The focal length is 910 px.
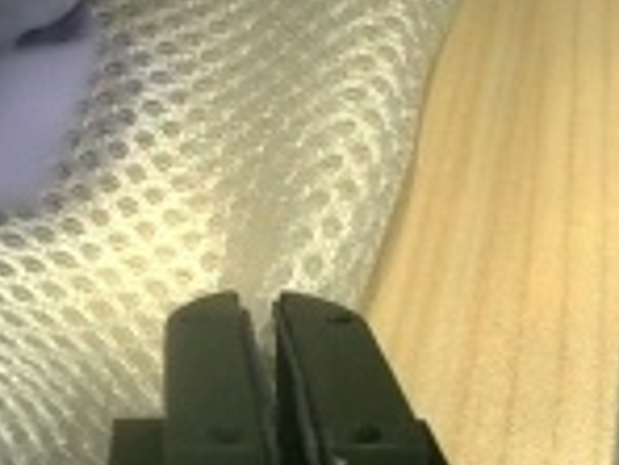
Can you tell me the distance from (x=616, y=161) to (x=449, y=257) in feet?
0.117

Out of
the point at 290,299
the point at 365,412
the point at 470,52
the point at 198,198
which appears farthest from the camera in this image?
the point at 470,52

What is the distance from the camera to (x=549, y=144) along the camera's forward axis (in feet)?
0.503

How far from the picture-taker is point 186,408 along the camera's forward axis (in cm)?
8.0

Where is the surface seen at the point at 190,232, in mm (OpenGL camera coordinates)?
(-16, 0, -116)

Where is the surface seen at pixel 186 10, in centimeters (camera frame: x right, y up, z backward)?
(-2.0, 3.4, -14.4)

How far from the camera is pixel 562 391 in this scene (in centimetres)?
13.2

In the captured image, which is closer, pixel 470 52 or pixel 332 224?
pixel 332 224

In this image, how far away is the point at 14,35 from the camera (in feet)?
0.436

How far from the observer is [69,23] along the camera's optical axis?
14.0 cm

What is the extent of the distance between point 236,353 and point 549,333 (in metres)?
0.062

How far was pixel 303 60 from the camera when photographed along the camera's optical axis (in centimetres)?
13.4

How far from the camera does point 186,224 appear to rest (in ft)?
0.385

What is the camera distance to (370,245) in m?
0.120

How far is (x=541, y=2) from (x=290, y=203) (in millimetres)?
76

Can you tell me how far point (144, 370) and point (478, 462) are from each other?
49 mm

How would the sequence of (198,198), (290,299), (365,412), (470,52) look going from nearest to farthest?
1. (365,412)
2. (290,299)
3. (198,198)
4. (470,52)

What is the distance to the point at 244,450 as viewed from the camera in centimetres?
7.5

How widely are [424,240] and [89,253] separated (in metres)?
0.050

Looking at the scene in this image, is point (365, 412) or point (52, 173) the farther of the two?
point (52, 173)

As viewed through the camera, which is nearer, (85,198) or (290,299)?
(290,299)

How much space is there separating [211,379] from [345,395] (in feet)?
0.044

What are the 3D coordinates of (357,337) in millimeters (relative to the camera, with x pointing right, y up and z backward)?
(4, -11, -91)
